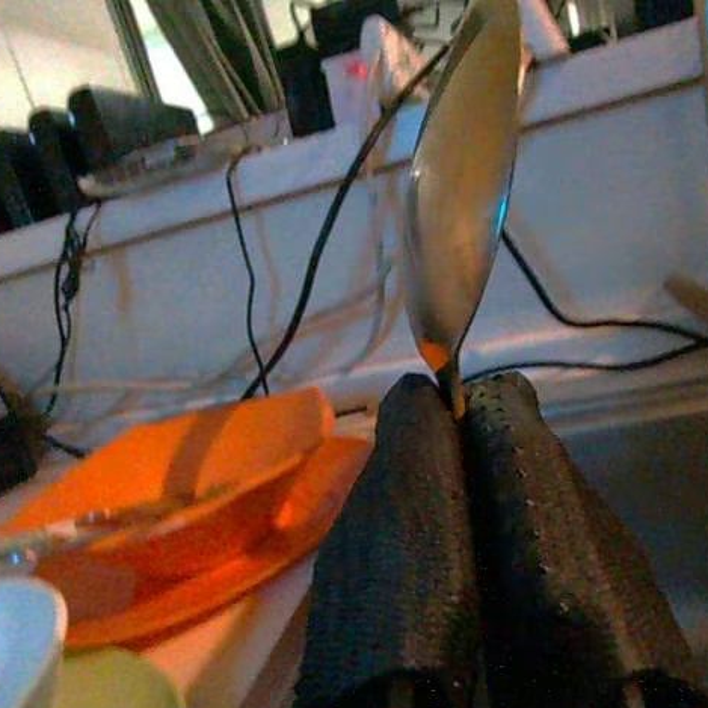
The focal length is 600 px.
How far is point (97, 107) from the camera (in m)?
0.564
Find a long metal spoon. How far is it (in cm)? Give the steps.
Position in the image: (461, 181)
Endpoints: (406, 193), (506, 210)
Span in the image = √((506 − 406)² + (210 − 193)²) = 101 px
Real span ≈ 1.8 cm
Distance from the camera = focal length × real span ÷ span in the image = 600 × 1.8 ÷ 101 = 10.7 cm
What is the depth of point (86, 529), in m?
0.280
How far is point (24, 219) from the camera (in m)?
0.623
